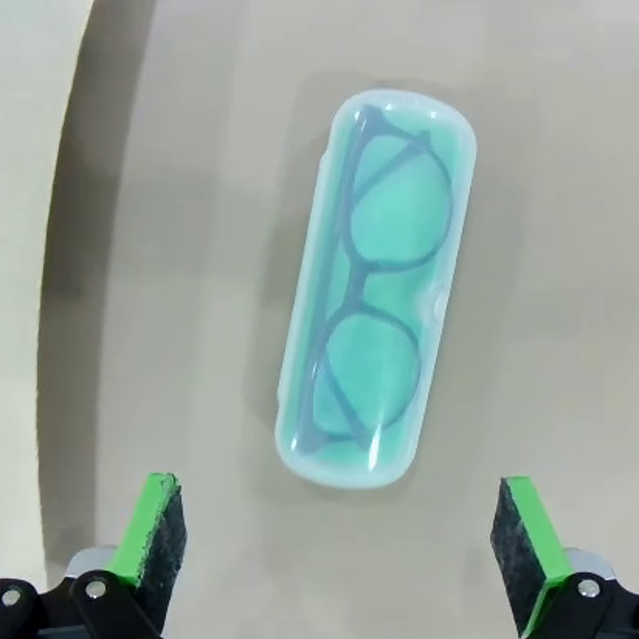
**Question:** how big is the mint-green case lengthwise
Answer in cm.
**Answer:** 16.8 centimetres

**Question:** What does the mint-green case measure across in cm?
**Answer:** 6.2 centimetres

**Question:** Please tell me the depth of the mint-green case as seen from the camera. Answer in cm.
**Answer:** 22.3 centimetres

